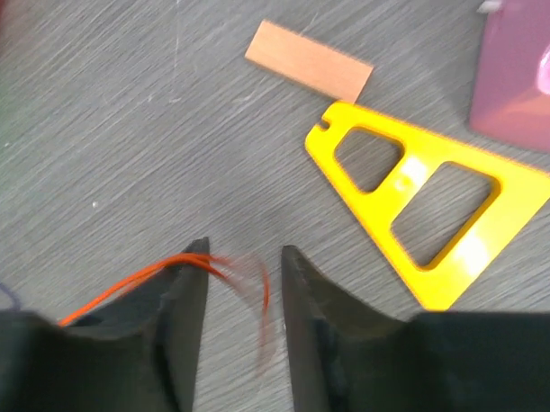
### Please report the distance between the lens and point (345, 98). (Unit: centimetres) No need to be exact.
23 cm.

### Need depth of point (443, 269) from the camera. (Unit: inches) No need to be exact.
9 in.

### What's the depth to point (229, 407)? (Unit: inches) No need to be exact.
10 in.

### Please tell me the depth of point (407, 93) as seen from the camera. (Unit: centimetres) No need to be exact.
24 cm.

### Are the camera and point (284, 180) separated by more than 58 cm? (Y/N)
N.

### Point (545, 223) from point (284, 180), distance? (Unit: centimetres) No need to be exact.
15 cm.

